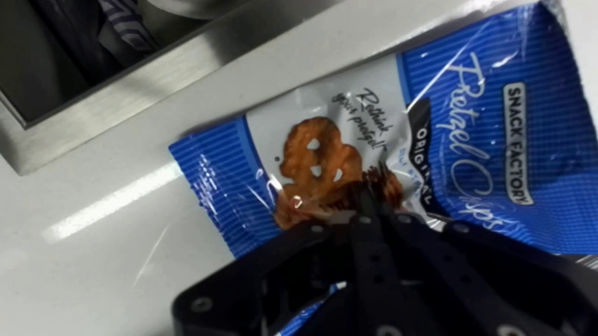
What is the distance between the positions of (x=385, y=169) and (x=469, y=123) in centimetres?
4.6

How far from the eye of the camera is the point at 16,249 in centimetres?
17.5

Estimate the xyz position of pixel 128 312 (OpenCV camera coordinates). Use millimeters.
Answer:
(-98, 81, 194)

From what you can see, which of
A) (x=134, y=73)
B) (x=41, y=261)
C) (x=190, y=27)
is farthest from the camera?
(x=190, y=27)

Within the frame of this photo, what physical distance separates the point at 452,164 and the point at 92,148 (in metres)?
0.174

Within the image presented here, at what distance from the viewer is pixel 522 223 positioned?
17.1 cm

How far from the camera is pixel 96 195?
0.170 meters

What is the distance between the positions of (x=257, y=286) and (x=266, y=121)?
0.291 ft

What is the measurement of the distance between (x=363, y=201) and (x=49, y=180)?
0.488 feet

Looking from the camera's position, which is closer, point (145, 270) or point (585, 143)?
point (585, 143)

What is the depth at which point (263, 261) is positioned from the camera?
10.2 centimetres

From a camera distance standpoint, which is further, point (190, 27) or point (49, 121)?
point (190, 27)

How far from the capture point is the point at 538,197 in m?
0.164

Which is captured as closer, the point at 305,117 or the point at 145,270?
the point at 305,117

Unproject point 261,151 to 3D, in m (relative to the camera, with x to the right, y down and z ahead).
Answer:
(-0.019, -0.009, 0.164)

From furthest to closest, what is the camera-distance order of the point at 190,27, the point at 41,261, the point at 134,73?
the point at 190,27
the point at 41,261
the point at 134,73

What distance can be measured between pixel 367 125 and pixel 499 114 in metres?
0.063

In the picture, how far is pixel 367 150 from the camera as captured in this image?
163 mm

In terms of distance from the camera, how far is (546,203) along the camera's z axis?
0.164 meters

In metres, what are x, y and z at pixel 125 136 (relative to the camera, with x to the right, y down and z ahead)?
(-0.083, -0.015, 0.162)

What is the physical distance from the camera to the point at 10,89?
15.3 centimetres

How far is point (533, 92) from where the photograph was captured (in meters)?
0.158

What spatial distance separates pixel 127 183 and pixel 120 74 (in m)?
0.052
